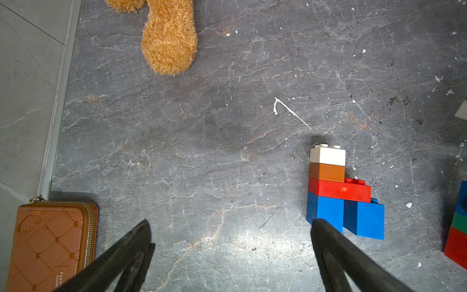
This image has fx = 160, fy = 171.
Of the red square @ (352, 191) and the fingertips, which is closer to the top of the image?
The red square @ (352, 191)
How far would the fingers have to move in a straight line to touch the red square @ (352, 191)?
18.3 centimeters
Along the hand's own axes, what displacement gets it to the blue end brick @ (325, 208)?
Right 11.4 centimeters, then down 7.4 centimeters, then forward 8.2 centimeters
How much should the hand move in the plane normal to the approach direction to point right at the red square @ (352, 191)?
Right 14.8 centimeters, then down 5.6 centimeters
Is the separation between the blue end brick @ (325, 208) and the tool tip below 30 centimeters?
Yes
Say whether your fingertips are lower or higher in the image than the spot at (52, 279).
Higher
